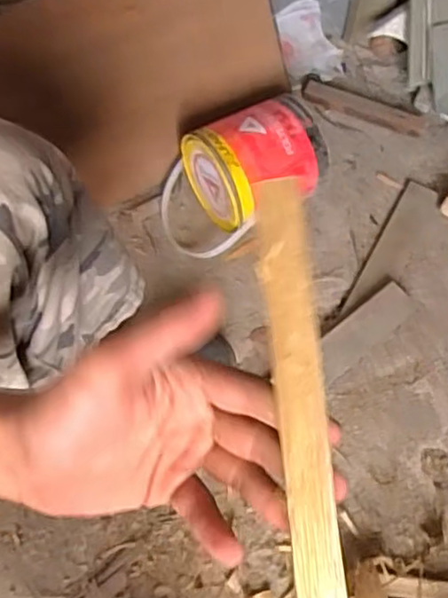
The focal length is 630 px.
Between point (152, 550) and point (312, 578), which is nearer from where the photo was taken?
point (312, 578)

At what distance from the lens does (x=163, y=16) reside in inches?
34.24

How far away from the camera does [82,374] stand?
0.27m

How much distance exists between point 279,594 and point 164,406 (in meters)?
0.50

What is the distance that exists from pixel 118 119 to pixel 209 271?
0.25 m

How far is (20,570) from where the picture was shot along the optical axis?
0.77m

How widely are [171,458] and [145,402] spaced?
0.04 metres

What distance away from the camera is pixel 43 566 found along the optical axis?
2.530ft

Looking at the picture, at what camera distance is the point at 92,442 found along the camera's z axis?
0.930ft

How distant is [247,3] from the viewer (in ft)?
3.00

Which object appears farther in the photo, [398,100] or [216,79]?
[398,100]

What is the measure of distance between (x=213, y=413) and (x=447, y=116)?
93.4cm

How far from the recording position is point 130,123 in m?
0.92

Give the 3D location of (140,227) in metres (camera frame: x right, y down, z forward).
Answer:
(-0.116, -0.106, 0.951)

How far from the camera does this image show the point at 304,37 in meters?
1.10

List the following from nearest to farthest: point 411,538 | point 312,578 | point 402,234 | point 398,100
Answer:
point 312,578
point 411,538
point 402,234
point 398,100

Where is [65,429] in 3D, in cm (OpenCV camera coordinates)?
(-6.4, 5.4, 27.8)

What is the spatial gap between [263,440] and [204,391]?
0.04 meters

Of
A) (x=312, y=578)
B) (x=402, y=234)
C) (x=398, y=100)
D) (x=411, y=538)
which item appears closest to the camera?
(x=312, y=578)

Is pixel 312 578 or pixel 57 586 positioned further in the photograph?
pixel 57 586

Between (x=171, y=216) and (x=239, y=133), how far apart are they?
0.615 feet

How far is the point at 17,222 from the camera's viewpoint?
1.261 feet

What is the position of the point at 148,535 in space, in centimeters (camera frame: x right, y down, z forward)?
(-8.5, 28.4, 79.7)
